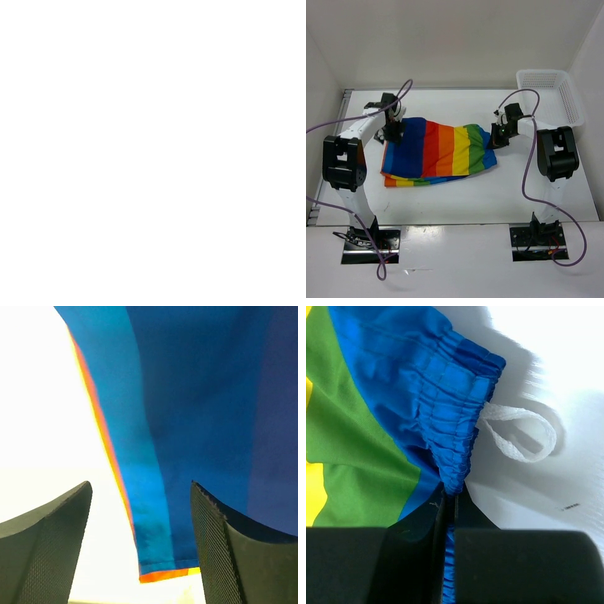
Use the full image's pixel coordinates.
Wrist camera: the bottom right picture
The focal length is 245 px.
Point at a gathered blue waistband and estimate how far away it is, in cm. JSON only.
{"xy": [451, 417], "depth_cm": 10.7}
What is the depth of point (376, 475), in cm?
14.9
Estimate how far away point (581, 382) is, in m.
0.095
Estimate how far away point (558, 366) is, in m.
0.097
